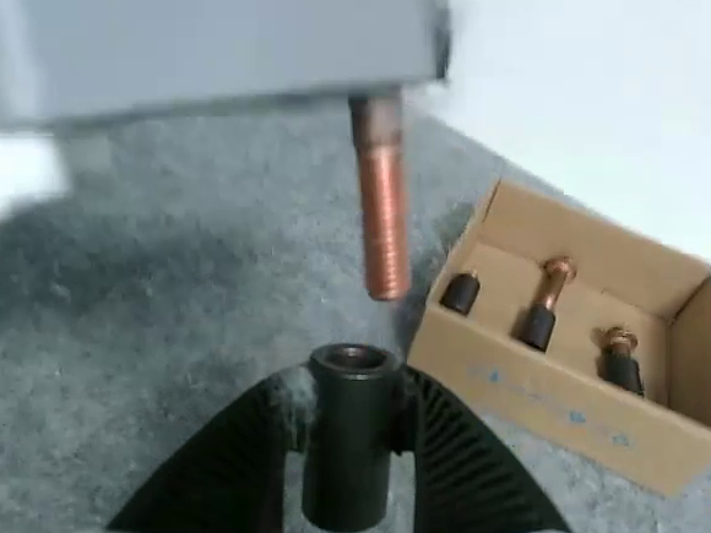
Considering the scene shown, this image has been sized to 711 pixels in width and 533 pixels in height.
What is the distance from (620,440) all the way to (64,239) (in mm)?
326

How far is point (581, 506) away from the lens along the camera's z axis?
0.860 ft

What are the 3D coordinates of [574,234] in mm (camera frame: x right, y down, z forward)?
(151, -22, 378)

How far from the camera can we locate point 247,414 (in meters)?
0.106

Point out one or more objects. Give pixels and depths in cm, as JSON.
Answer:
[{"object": "black sleeve", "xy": [346, 450], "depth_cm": 11.4}]

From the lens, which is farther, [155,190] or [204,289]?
[155,190]

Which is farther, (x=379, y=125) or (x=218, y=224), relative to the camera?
(x=218, y=224)

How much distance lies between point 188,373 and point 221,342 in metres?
0.025

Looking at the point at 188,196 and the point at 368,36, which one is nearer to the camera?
the point at 368,36

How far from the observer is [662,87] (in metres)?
0.412

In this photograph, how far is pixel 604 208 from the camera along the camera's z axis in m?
0.478

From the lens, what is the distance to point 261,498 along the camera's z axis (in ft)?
0.284

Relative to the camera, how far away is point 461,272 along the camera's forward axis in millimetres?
378

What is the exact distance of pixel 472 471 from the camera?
93 mm

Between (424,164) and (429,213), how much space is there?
7.4 cm

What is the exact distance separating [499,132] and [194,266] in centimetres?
32.1

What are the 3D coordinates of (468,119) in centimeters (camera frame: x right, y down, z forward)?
(11.0, -14.3, 53.6)

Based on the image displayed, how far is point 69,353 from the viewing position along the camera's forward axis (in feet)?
0.904
